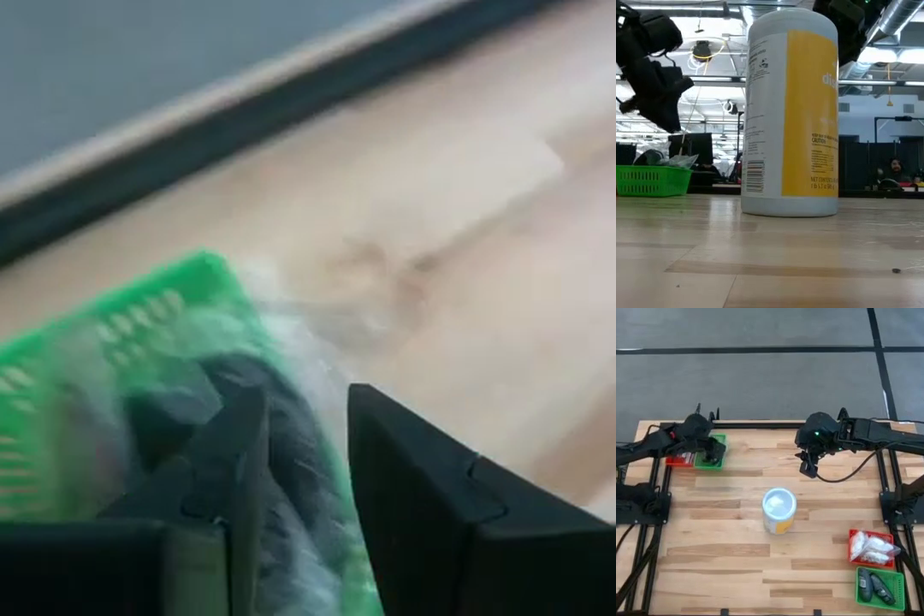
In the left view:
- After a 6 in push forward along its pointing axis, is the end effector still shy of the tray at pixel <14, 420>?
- nope
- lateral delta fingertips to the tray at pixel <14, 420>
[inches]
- About 4.3 in left.
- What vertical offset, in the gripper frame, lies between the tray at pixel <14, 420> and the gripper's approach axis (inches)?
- Shift 2.4 in down to line up.
